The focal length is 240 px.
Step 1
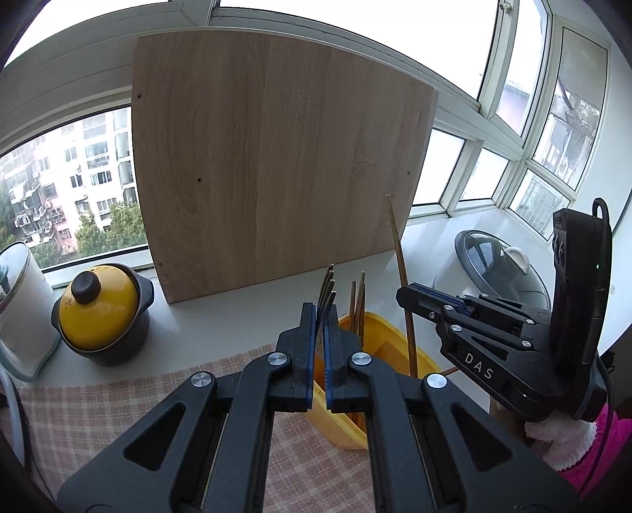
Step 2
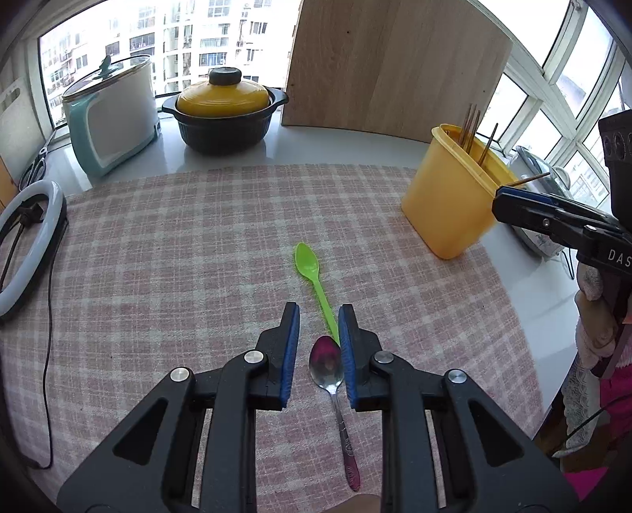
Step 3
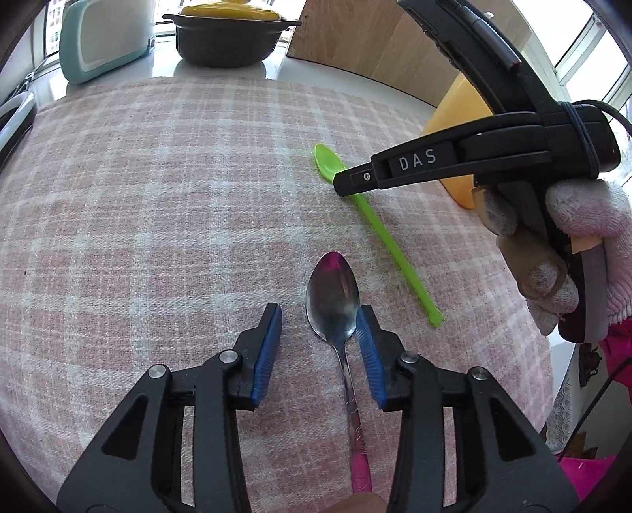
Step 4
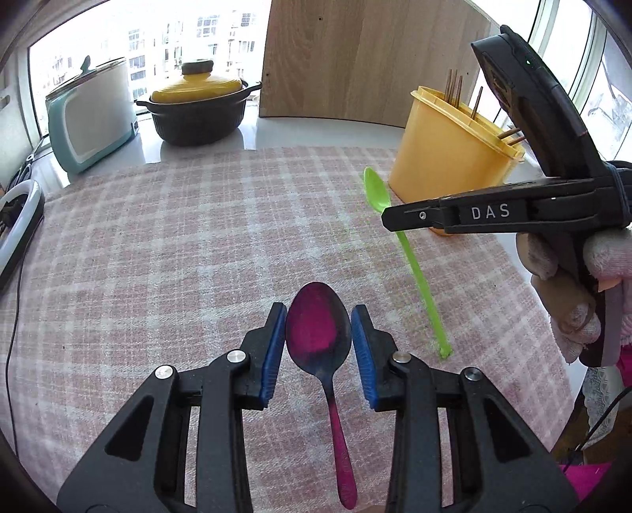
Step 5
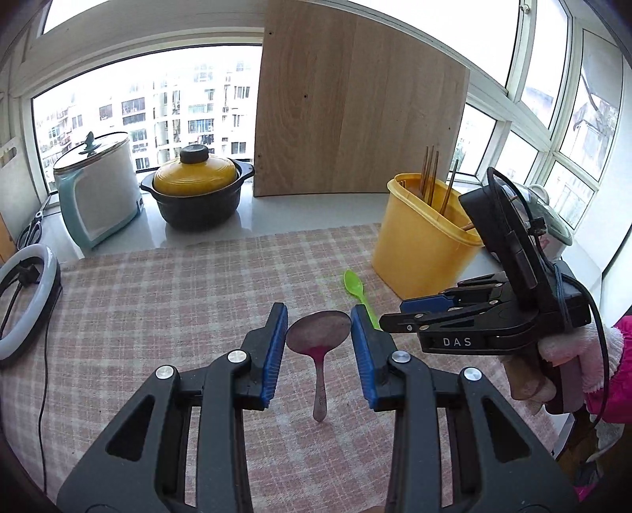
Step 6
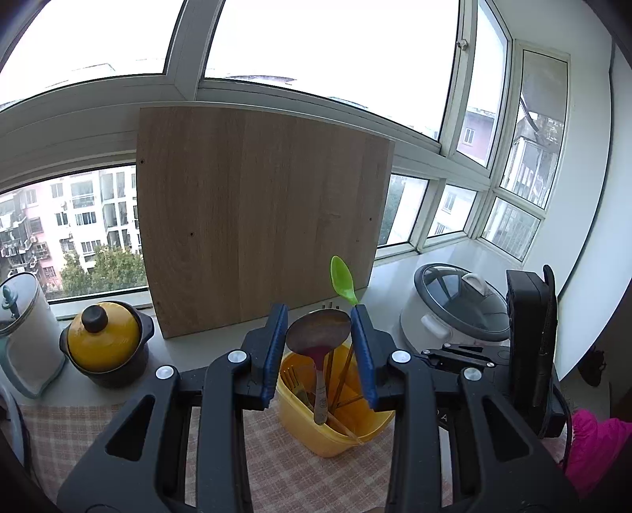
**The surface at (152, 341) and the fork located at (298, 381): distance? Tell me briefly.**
The distance is about 312 millimeters.

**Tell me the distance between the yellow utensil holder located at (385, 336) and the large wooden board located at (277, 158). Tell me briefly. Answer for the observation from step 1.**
It's about 277 millimeters.

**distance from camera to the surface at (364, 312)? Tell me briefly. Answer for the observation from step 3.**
Close to 111 millimeters.

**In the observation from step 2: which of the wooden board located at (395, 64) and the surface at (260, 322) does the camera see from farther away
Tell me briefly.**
The wooden board located at (395, 64) lies farther out.

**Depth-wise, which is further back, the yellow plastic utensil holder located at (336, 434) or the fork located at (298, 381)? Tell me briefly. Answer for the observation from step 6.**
The fork is further away.

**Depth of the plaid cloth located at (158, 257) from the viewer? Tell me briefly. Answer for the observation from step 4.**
I'd estimate 187 millimeters.

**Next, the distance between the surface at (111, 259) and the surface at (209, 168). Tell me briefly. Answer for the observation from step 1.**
Around 318 millimeters, point to point.

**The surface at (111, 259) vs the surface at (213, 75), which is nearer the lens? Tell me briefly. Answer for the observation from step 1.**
The surface at (213, 75), it seems.

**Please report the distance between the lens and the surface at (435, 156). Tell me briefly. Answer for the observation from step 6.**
It's roughly 717 millimeters from the lens.

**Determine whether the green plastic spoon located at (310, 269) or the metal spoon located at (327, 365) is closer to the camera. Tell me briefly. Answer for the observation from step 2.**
The metal spoon is closest.

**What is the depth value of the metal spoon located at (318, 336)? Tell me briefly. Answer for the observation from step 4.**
Roughly 110 millimeters from the viewpoint.

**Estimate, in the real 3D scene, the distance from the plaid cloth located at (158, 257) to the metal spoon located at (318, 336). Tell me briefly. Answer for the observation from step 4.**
They're about 167 millimeters apart.

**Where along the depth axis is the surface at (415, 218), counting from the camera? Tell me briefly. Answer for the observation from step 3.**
The camera is 211 millimeters from the surface at (415, 218).

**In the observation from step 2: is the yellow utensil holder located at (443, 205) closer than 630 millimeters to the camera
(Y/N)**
Y

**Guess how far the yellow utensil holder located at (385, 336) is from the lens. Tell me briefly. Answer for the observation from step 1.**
I'd say 257 millimeters.

